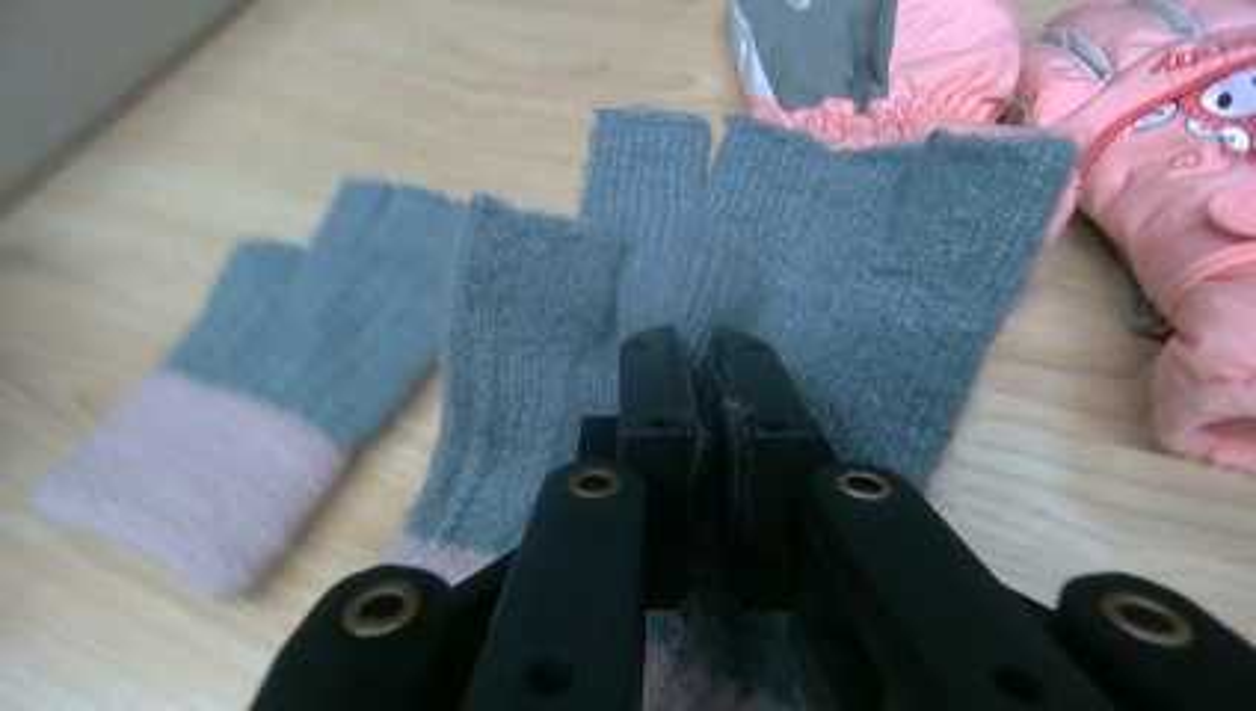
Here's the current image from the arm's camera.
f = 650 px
To get the pink glove at pixel column 1138, row 66 over to the knitted glove at pixel column 196, row 478, would it have to go right or left in the image?

Left.

Take the pink glove at pixel column 1138, row 66 as the reference point: in the frame, is the knitted glove at pixel column 196, row 478 up or down from it?

Down.

